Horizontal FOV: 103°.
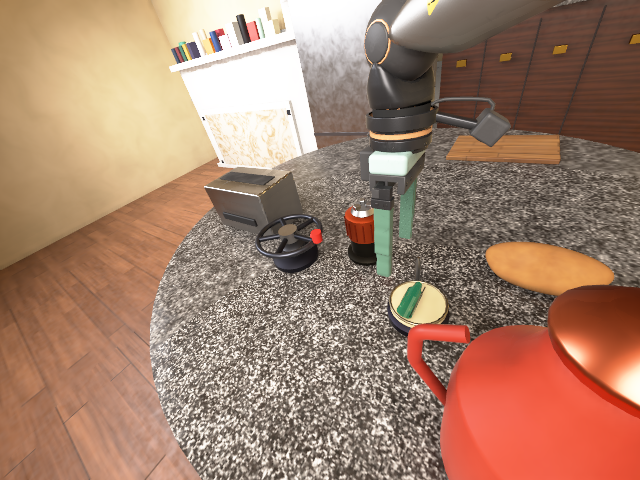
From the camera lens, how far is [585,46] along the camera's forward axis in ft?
4.914

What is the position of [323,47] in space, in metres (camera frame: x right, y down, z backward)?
(0.028, -1.564, -2.074)

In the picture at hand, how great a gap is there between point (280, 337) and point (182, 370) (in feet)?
0.754

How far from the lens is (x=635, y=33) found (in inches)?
54.36

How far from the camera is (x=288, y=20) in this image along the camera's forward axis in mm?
2520

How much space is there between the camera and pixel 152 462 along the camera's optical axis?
3.967 feet

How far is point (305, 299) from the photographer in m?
0.668

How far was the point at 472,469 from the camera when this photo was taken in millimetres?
249

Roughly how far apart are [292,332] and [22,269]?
4.154 m

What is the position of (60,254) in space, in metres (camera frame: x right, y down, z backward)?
(-3.137, 0.175, -3.085)

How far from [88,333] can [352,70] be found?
291.5 centimetres

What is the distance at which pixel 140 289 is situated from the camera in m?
2.253

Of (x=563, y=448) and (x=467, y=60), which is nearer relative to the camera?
(x=563, y=448)

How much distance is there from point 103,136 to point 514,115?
480.3cm

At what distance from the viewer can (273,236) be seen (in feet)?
2.466

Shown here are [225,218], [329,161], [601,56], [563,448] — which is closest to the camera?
[563,448]

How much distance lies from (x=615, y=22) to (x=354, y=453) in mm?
2395

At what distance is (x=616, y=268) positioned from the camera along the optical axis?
564 mm

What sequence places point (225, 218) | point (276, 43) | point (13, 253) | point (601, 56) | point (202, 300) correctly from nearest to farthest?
point (202, 300)
point (225, 218)
point (601, 56)
point (276, 43)
point (13, 253)

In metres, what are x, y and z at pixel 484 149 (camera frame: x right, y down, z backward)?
(0.706, -0.388, -1.095)

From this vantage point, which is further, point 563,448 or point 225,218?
point 225,218

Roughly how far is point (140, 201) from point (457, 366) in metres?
4.762

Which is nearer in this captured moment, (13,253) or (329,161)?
(329,161)
